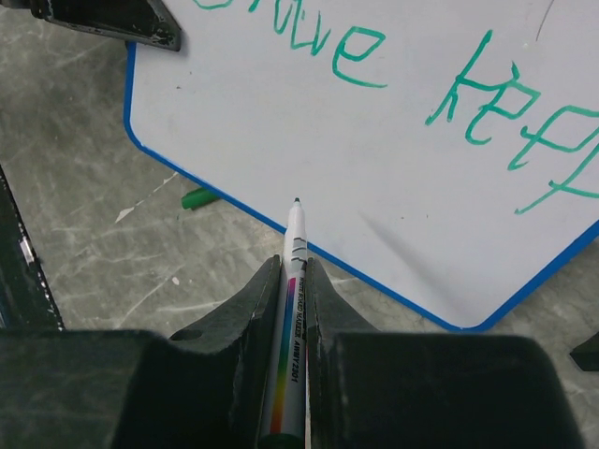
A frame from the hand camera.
| pixel [450, 433] z distance from camera | 3.0 cm. |
| pixel [498, 273] ↔ pixel [450, 433] distance | 22.1 cm. |
| pixel [580, 56] depth from viewpoint | 16.8 cm. |
| farther one between pixel [17, 214] and pixel [490, 206] | Pixel [17, 214]. |
| nearer item, pixel [498, 273] vs pixel [10, 254] | Pixel [498, 273]. |
| point-to-point distance pixel [10, 254]–pixel [90, 152] | 14.3 cm. |
| lens-to-pixel [90, 152] distance | 36.9 cm. |
